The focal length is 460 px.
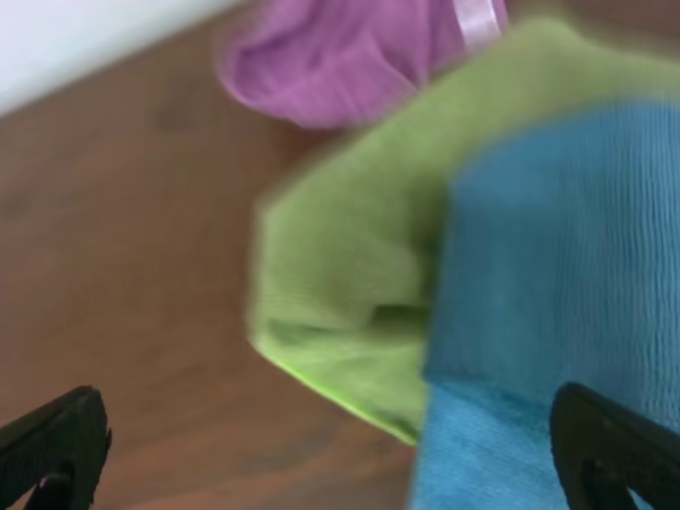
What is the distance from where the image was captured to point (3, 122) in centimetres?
37.1

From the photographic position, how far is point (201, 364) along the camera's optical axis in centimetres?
24.8

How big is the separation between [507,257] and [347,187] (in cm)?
7.8

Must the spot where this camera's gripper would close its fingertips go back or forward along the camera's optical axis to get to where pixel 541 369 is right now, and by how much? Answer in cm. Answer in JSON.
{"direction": "forward", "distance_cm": 7.2}

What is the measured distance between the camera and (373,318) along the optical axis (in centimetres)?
21.1

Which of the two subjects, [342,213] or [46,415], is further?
[342,213]

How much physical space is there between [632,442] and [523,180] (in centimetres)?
13.6

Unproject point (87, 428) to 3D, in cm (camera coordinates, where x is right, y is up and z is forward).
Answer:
(-4.9, -3.4, 8.7)

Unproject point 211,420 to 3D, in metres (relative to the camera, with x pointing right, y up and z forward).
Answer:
(-0.066, -0.085, 0.235)

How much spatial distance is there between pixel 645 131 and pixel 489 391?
0.120m

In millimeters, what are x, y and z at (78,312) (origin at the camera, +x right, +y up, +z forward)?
(-163, -36, 280)

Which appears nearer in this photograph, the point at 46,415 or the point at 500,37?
the point at 46,415

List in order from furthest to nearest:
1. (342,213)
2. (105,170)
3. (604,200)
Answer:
(105,170) → (342,213) → (604,200)

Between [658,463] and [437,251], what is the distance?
0.145 m

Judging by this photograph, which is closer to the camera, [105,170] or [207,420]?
[207,420]

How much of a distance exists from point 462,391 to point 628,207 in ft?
0.306

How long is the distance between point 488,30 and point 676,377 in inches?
7.76

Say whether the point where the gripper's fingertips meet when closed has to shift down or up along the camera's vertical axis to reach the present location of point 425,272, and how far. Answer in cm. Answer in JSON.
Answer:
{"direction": "up", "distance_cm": 2.7}

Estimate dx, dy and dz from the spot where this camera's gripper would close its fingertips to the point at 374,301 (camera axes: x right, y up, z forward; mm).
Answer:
(19, 14, 108)

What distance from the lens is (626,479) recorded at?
0.245ft

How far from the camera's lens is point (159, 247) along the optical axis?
0.932ft

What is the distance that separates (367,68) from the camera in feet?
0.815

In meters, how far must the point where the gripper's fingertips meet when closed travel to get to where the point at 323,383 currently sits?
0.128

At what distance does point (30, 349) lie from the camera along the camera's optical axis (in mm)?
277

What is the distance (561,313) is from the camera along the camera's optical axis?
0.557 feet

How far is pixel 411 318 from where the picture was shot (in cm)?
21.2

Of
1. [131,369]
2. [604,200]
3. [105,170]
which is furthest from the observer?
[105,170]
